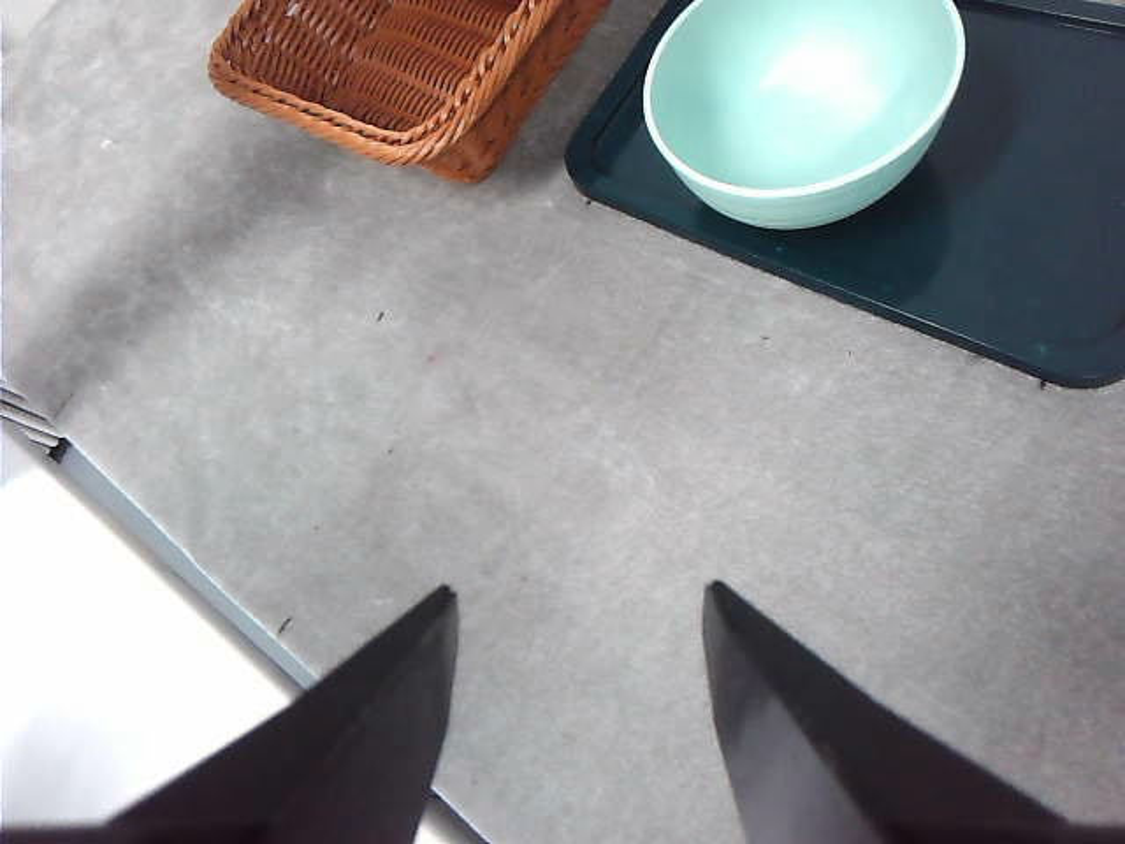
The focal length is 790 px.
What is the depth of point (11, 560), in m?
0.432
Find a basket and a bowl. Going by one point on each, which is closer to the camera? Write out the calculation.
Basket: pixel (398, 71), depth ≈ 45.9 cm
Bowl: pixel (800, 104), depth ≈ 36.2 cm
Compare the depths: 36.2 < 45.9
Answer: bowl
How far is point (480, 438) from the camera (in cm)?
36.2
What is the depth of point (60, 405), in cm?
46.7
